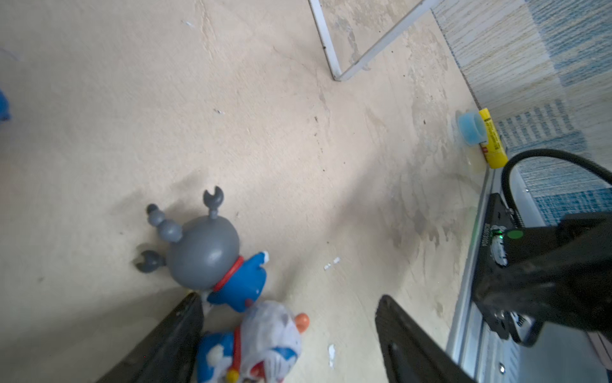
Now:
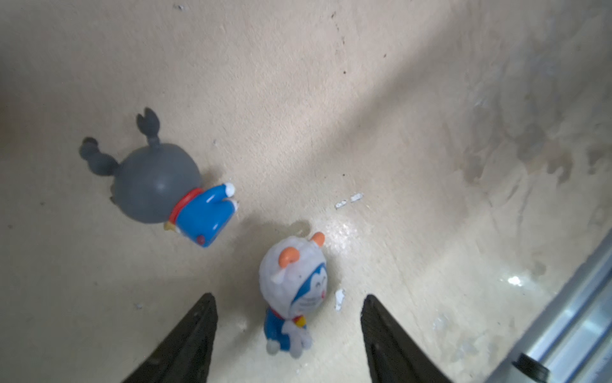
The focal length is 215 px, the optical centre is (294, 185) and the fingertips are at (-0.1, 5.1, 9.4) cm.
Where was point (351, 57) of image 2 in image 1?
[326, 161]
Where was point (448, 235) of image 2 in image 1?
[392, 287]
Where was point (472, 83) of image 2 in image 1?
[387, 184]
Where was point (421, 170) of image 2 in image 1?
[371, 239]
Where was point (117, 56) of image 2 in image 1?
[163, 137]
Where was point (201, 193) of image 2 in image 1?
[245, 261]
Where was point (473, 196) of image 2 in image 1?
[400, 257]
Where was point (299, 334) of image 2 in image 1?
out of view
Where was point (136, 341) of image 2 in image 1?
out of view
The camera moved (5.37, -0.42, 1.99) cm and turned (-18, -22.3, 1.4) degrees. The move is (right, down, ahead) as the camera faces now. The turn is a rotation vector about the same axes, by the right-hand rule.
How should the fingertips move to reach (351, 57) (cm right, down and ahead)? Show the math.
Same point in image 1: (326, 161)
Lens distortion: small
With the camera's turn undone = (326, 161) rotated by (18, 22.3, -1.4) degrees = (430, 74)
Shift in x = 430 - 351 = 79 px
Pixels from centre = 430 - 294 = 136 px
Depth = (focal length · move right - pixels from centre · move ahead) / shift = (215 · 5.37 - 136 · 1.99) / 79 = (1154.55 - 270.64) / 79 = 883.91 / 79 = 11.2 cm
Right of the camera ≈ 3.0 cm
Down from the camera ≈ -6.3 cm
Offset = (right, down, depth) - fingertips = (3.0, -6.3, 11.2) - (-0.1, 5.1, 9.4) = (3.1, -11.4, 1.8) cm
Between the fingers? no
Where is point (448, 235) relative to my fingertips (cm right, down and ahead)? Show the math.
Same point in image 1: (392, 287)
Lens distortion: small
With the camera's turn undone = (392, 287) rotated by (18, 22.3, -1.4) degrees = (505, 226)
Shift in x = 505 - 448 = 57 px
Pixels from centre = 505 - 294 = 211 px
Depth = (focal length · move right - pixels from centre · move ahead) / shift = (215 · 5.37 - 211 · 1.99) / 57 = (1154.55 - 419.89) / 57 = 734.66 / 57 = 12.9 cm
Right of the camera ≈ 9.4 cm
Down from the camera ≈ 2.8 cm
Offset = (right, down, depth) - fingertips = (9.4, 2.8, 12.9) - (-0.1, 5.1, 9.4) = (9.5, -2.3, 3.5) cm
Between the fingers? no
